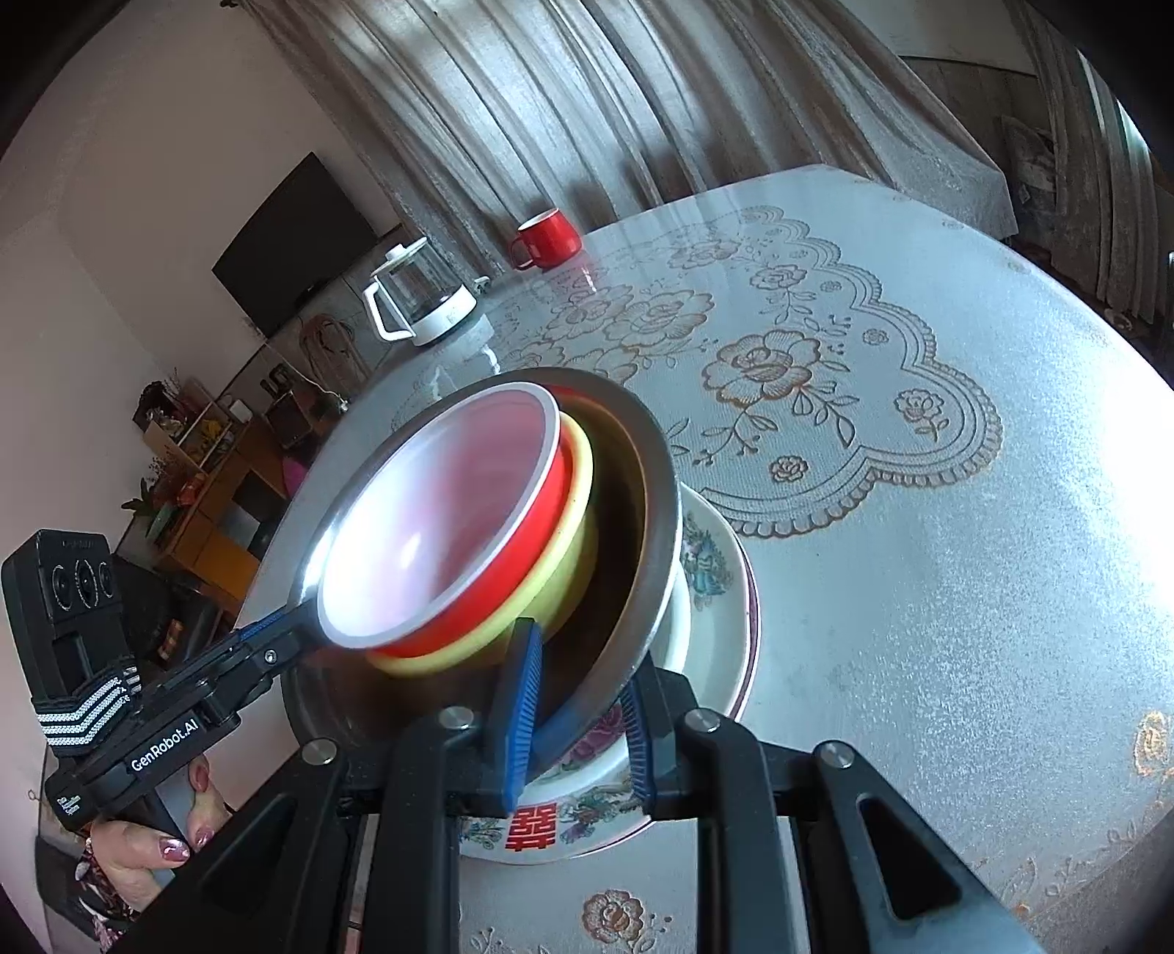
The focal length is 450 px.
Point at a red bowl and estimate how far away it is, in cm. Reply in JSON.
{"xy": [523, 548], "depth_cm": 12.2}
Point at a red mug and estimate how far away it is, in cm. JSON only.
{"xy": [548, 236], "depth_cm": 64.5}
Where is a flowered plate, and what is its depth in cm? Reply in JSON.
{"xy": [593, 816], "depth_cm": 13.1}
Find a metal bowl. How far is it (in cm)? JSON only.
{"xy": [336, 697], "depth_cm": 14.7}
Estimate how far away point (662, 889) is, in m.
0.130
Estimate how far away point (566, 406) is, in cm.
17.0
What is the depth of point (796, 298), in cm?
32.6
